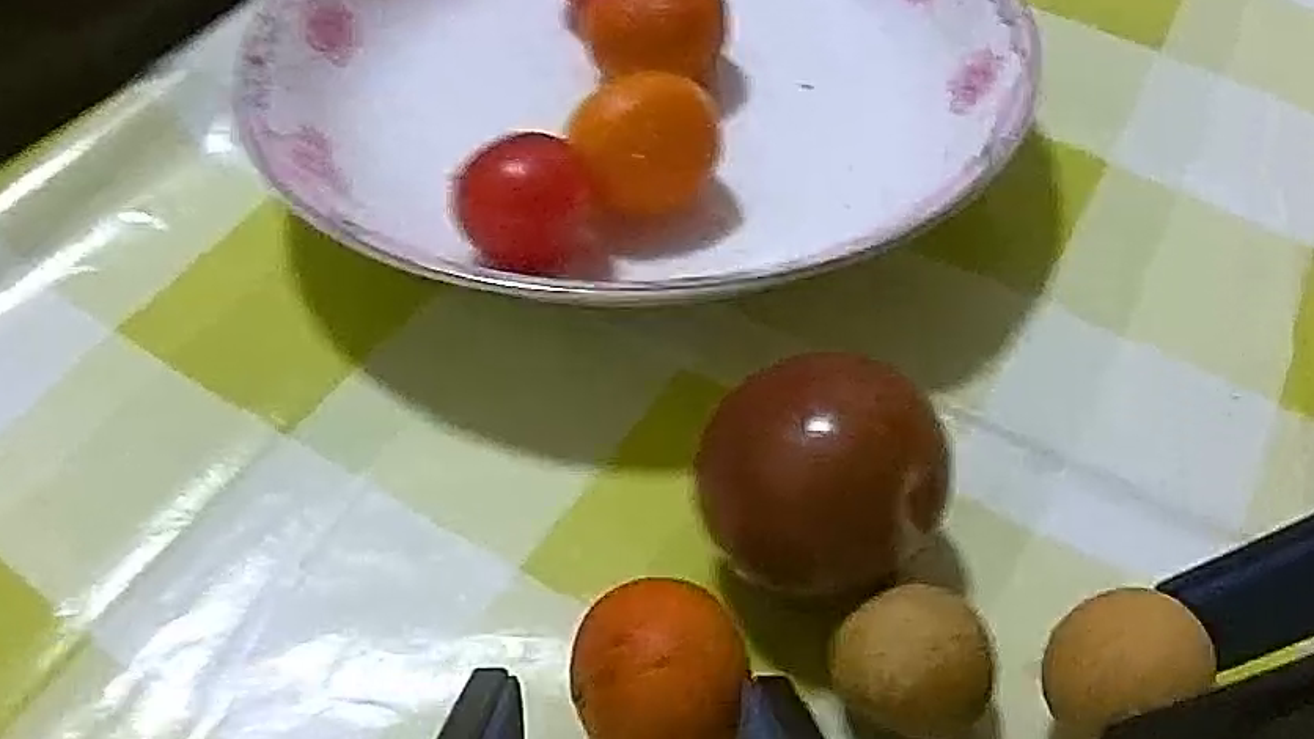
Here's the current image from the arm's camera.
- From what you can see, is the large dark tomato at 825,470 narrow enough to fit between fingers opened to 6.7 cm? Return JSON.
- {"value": true}
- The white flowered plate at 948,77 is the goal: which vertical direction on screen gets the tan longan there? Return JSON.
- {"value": "up"}
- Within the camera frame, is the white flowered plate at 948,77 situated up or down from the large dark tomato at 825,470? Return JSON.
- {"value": "up"}
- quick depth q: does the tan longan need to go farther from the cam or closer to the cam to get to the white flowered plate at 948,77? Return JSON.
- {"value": "farther"}
